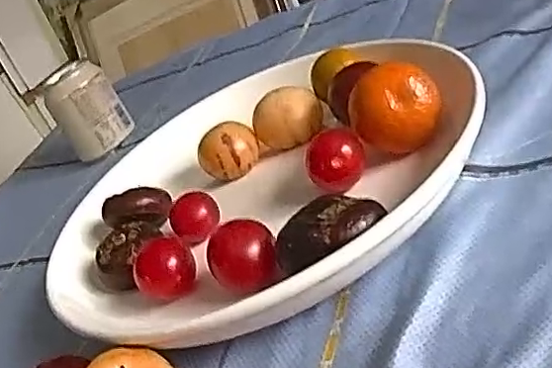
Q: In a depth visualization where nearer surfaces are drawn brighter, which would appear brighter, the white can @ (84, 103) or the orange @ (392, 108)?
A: The orange
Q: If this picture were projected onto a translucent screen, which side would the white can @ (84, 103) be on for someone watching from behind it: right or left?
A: Right
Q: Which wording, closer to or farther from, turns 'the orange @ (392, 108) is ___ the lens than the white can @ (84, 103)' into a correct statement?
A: Closer to
